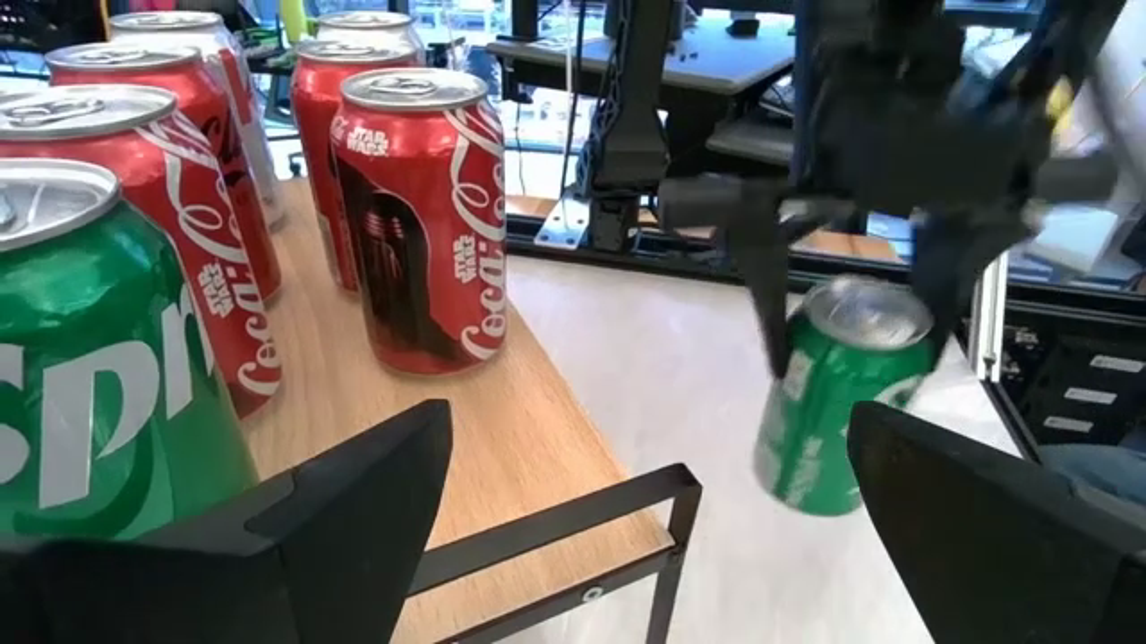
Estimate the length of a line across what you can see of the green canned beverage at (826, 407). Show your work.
Physical size ~ 13.4 cm
Endpoints: (777, 498), (894, 283)
Size in the image = sqrt((894 - 777)**2 + (498 - 283)**2) = 245 px
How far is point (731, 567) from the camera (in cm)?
35.6
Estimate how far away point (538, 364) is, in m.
0.28
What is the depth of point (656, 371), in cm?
51.3
